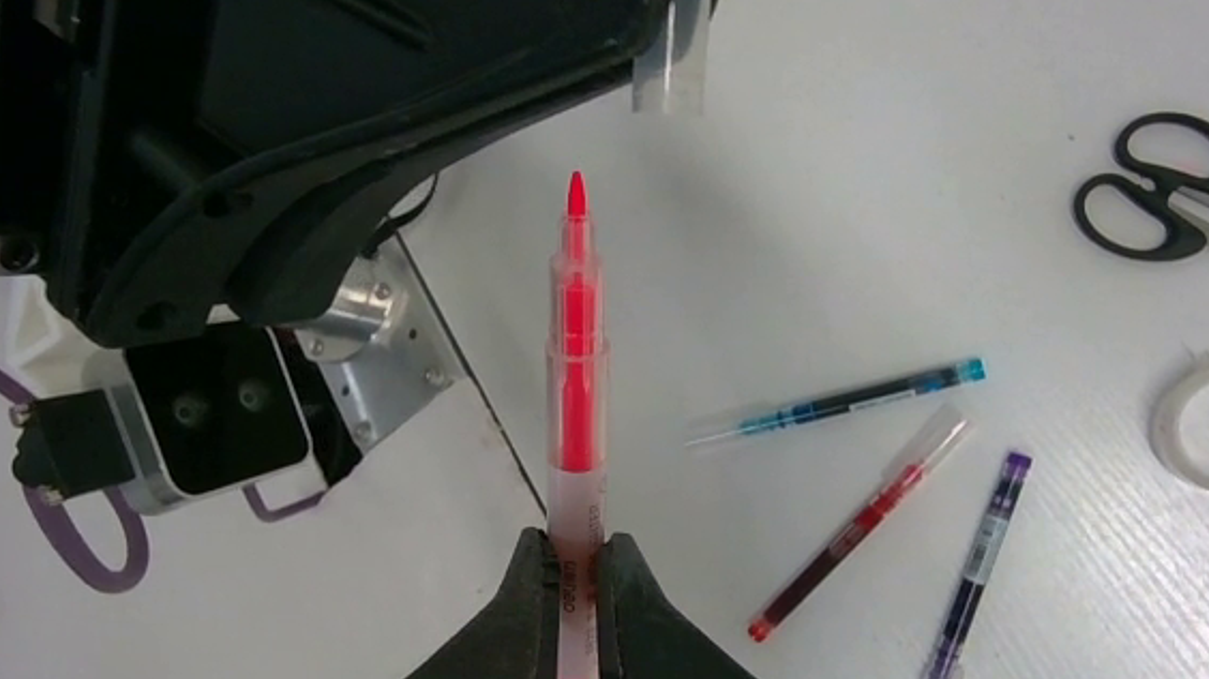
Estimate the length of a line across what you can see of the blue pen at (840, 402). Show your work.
Physical size ≈ 13.8 cm
Opposite edges: (689, 438), (984, 369)
Size in the image = √((984 - 689)² + (438 - 369)²) = 303 px
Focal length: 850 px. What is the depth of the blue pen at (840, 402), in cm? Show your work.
Depth = focal length × physical size / size in the image = 850 × 13.8 / 303 = 38.7 cm
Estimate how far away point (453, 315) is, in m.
0.493
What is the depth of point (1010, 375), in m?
0.362
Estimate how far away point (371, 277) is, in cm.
49.9
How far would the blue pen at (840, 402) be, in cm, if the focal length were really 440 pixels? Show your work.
Depth = focal length × physical size / size in the image = 440 × 13.8 / 303 = 20.0 cm
